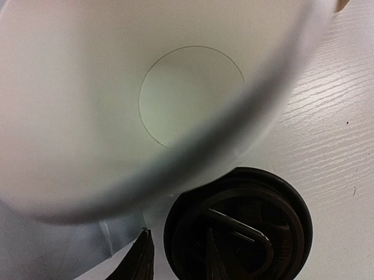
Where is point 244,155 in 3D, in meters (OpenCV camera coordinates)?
(0.050, 0.015, 0.149)

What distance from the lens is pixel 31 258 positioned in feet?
0.21

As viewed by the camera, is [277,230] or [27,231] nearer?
[27,231]

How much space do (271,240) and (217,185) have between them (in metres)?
0.05

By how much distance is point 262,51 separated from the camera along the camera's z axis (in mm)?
151

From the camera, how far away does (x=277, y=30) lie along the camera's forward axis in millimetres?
148

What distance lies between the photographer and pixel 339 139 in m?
0.12

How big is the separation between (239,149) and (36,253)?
5.94 inches

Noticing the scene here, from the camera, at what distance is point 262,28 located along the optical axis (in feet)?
0.50

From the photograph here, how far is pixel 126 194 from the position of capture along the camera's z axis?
0.550ft

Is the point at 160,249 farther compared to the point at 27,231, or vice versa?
the point at 160,249

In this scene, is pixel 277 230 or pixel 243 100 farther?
pixel 243 100

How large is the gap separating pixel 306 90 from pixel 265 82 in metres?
0.04

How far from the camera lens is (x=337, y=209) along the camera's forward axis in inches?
4.73

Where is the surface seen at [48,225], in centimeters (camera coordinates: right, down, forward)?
(-7.0, 4.7, 8.1)

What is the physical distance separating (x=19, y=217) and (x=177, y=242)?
91mm

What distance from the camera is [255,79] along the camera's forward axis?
15.1 cm
